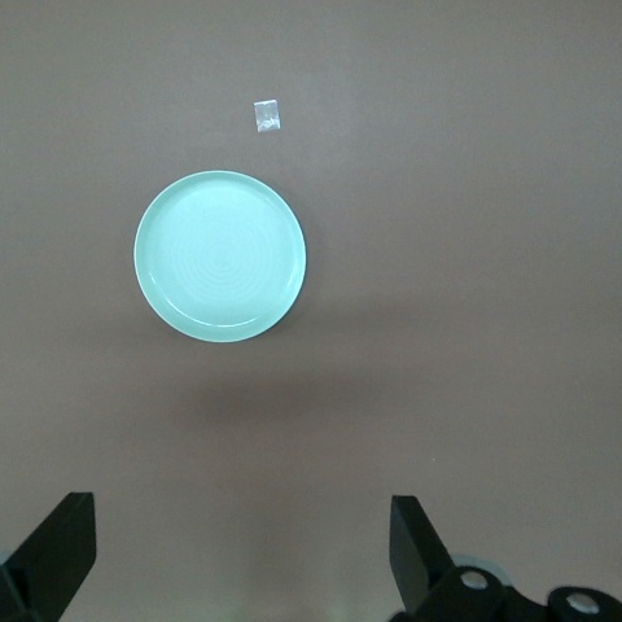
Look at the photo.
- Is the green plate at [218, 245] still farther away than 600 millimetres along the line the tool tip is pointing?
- No.
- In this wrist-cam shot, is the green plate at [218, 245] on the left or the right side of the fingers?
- Left.
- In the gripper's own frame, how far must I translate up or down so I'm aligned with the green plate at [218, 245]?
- Up by 105 millimetres.
